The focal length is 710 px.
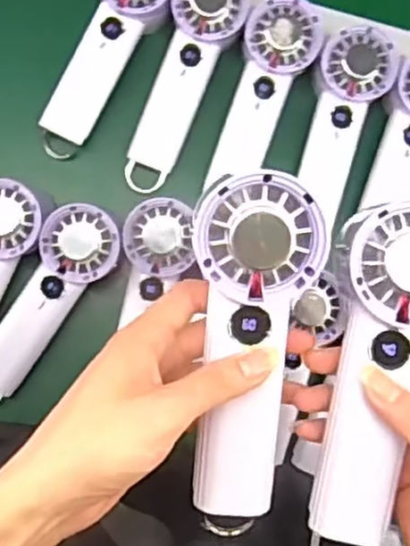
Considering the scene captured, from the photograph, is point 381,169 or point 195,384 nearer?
point 195,384

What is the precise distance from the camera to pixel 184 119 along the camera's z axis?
61.5cm

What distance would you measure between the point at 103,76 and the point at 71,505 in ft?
1.288

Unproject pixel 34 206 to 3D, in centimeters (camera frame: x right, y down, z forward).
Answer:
(-13.9, -5.4, 57.0)

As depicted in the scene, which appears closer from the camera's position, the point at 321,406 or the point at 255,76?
the point at 321,406

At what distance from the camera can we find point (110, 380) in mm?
334

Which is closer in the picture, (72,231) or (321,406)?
(321,406)

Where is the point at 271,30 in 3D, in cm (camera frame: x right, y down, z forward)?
(5.6, -20.3, 58.5)

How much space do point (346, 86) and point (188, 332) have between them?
0.318 meters

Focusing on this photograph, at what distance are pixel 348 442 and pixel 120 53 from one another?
39.2 centimetres

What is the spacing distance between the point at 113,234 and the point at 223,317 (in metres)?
0.244

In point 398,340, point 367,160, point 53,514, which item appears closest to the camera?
point 53,514

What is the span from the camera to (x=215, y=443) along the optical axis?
362mm

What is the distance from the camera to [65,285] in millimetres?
585

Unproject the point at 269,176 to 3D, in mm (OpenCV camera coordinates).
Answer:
(30, -45, 325)

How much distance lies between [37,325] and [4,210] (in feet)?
0.324

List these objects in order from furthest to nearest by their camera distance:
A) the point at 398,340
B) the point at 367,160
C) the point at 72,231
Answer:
the point at 367,160 → the point at 72,231 → the point at 398,340

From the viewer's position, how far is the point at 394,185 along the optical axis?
616 mm

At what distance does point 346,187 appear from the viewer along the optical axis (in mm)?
620

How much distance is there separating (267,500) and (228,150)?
33.0 centimetres

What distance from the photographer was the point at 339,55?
589mm

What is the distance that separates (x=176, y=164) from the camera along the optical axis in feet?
2.039

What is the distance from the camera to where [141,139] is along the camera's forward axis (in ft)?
2.022
